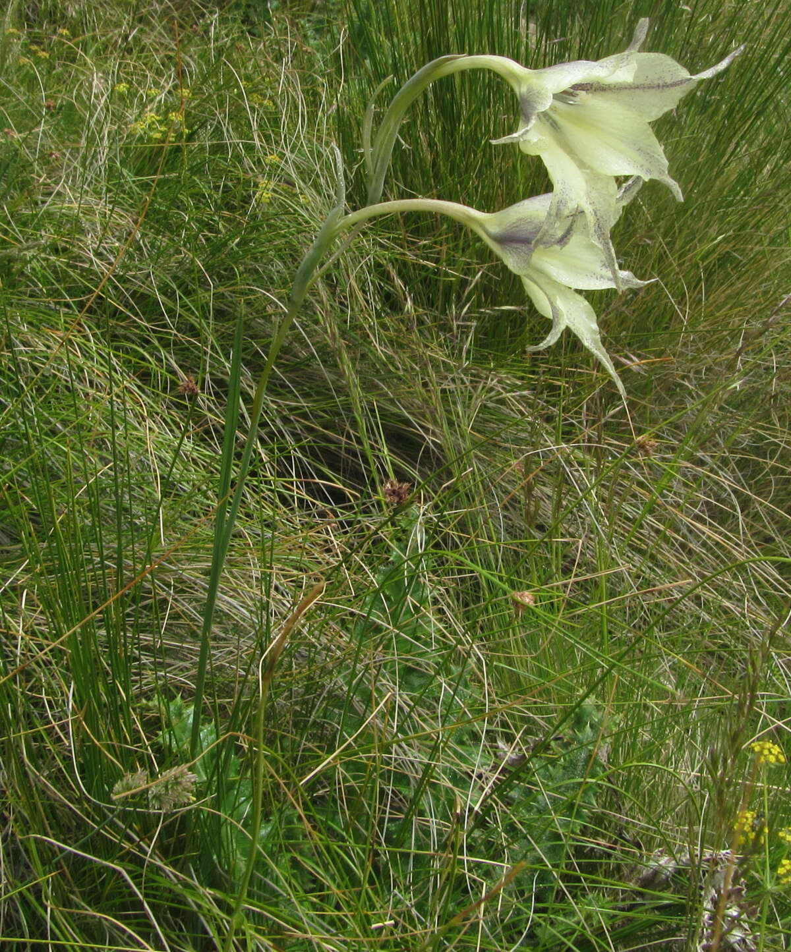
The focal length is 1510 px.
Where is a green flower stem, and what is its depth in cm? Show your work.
Pixel: (258, 404)
Endpoints: (190, 746), (369, 205)
Span in the image = √((369 − 190)² + (746 − 205)²) = 570 px
Actual span ≈ 18.7 cm
Depth = focal length × actual span ÷ span in the image = 1510 × 18.7 ÷ 570 = 49.5 cm
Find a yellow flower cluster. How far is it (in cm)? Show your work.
Pixel: (156, 125)
Endpoints: (130, 128), (183, 121)
Span in the image = √((183 − 130)² + (128 − 121)²) = 53 px
Actual span ≈ 3.6 cm
Depth = focal length × actual span ÷ span in the image = 1510 × 3.6 ÷ 53 = 102.6 cm
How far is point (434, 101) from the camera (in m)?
0.993
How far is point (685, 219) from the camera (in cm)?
105.3
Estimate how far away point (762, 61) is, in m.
1.108
